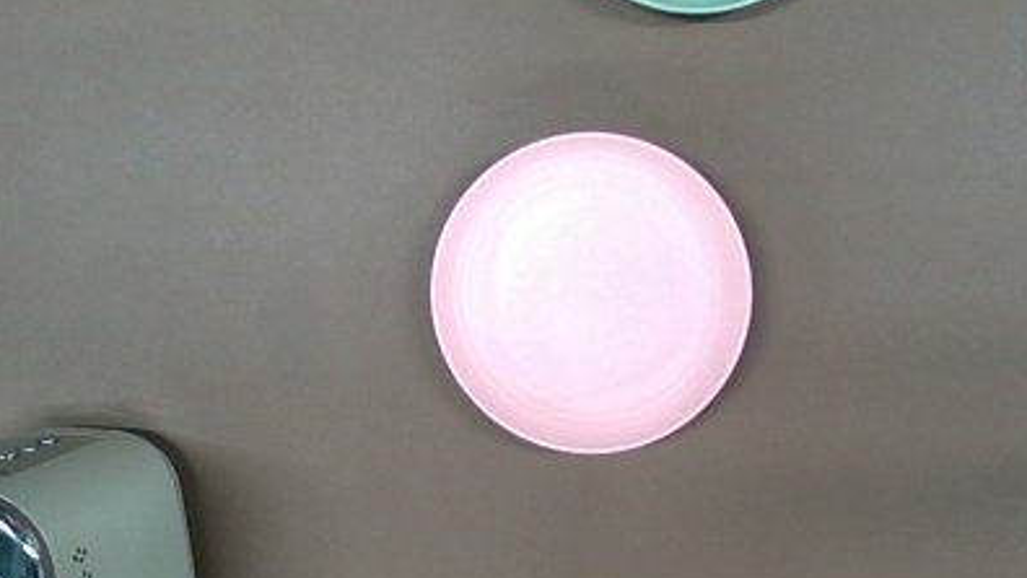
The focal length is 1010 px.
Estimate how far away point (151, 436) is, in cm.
66.8
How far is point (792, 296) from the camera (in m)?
0.642
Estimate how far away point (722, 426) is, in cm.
65.6
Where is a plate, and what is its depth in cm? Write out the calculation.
Location: (592, 270)
Edge pixels: (431, 292), (750, 292)
Size in the image = 750 − 431 = 319 px
Physical size ≈ 20.0 cm
Distance = focal length × physical size / size in the image = 1010 × 20.0 / 319 = 63.3 cm
